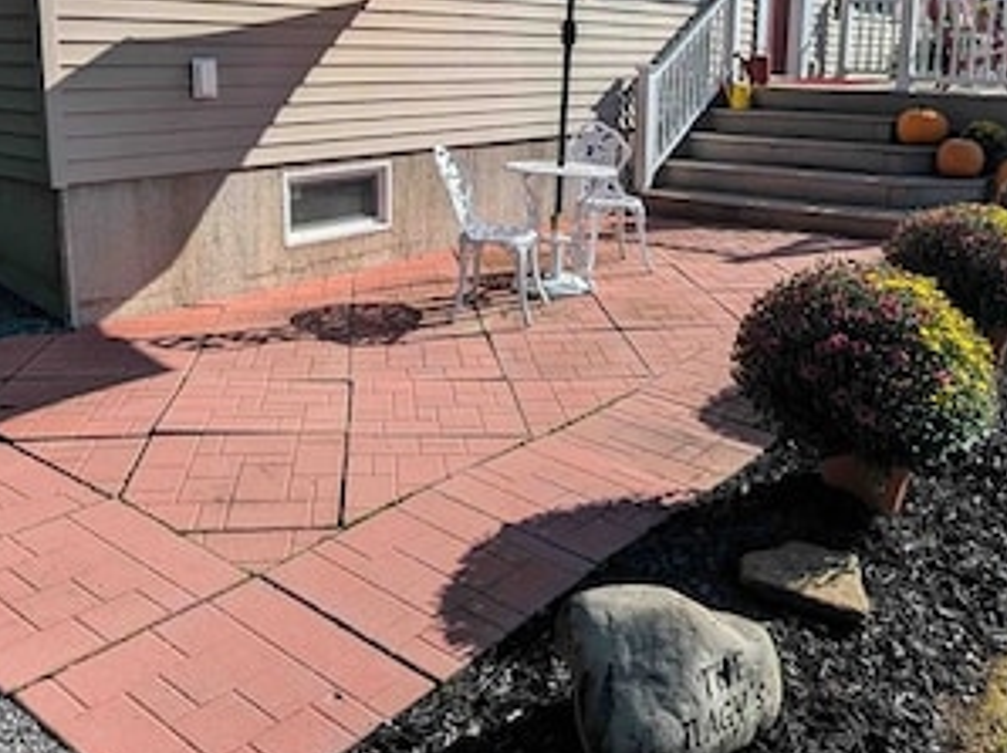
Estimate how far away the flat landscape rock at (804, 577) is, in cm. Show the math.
Edge pixels: (737, 569), (871, 603)
True size ≈ 37.3 cm
Size in the image = √((871 − 737)² + (603 − 569)²) = 138 px
Focal length ≈ 1010 px
Distance = focal length × true size ÷ size in the image = 1010 × 37.3 ÷ 138 = 273.0 cm
